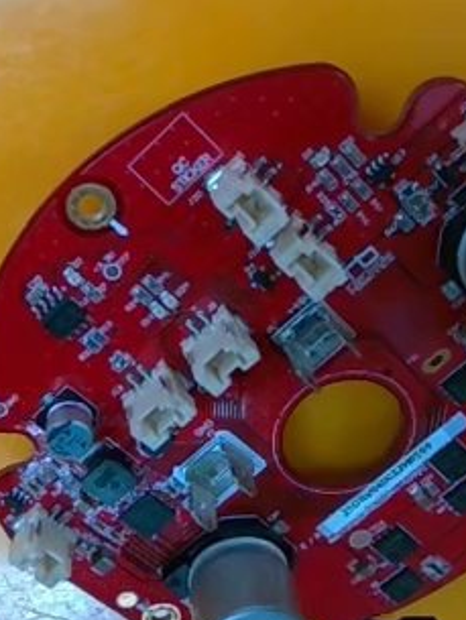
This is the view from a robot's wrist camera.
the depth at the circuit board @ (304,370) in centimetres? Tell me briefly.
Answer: Estimated at 10.6 cm.
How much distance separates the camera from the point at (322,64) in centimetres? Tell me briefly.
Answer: Maybe 9.8 cm.
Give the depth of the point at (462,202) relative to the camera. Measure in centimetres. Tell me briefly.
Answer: I'd say 10.3 cm.
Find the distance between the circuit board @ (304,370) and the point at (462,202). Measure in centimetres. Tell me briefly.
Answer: Around 3.0 cm, point to point.
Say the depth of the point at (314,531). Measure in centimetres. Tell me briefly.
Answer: 12.5 cm from the camera.
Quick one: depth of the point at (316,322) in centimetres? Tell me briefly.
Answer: Close to 10.6 cm.
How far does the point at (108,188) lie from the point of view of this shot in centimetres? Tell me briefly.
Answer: It's 9.6 cm away.
